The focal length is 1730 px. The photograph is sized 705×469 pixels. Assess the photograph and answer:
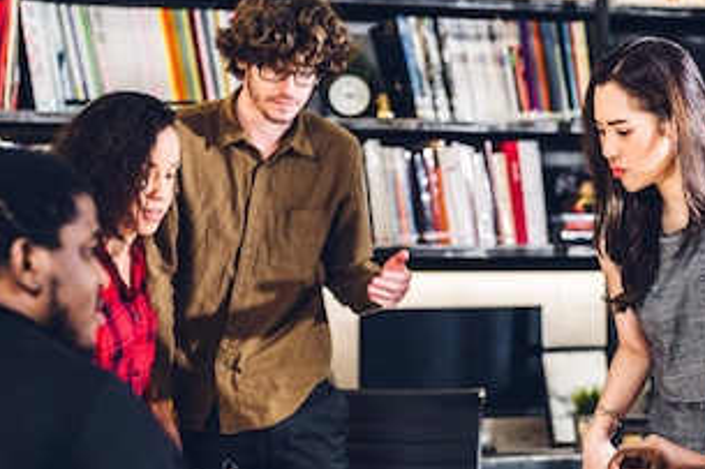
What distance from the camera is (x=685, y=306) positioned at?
111 inches

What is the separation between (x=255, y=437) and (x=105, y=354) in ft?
2.01

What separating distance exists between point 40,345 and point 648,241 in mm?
1382

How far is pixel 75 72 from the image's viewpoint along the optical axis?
15.7ft

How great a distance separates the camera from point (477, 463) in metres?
3.50

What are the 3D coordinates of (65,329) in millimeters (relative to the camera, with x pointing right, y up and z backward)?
(-305, -101, -1882)

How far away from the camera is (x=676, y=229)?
9.43 feet

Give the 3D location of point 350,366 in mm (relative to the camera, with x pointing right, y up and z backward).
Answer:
(-7, -387, -5098)

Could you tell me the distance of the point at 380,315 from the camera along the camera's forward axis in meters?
4.95

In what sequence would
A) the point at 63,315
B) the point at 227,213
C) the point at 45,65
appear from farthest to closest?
the point at 45,65 > the point at 227,213 > the point at 63,315

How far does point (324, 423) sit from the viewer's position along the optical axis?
3.33m

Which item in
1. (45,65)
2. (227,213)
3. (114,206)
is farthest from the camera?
(45,65)

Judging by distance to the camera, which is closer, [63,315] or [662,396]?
[63,315]

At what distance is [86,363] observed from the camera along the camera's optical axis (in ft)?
5.83

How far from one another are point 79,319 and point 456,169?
3205 millimetres

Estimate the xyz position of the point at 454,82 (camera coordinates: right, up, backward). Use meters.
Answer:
(0.30, 0.44, -5.04)

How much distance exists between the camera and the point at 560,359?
16.7ft

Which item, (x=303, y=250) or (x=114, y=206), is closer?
(x=114, y=206)

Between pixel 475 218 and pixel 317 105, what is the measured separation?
0.56 metres

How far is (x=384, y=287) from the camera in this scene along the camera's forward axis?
3.25 metres

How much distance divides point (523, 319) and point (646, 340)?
6.93ft

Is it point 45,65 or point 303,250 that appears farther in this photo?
point 45,65

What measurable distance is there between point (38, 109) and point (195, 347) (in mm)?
1627
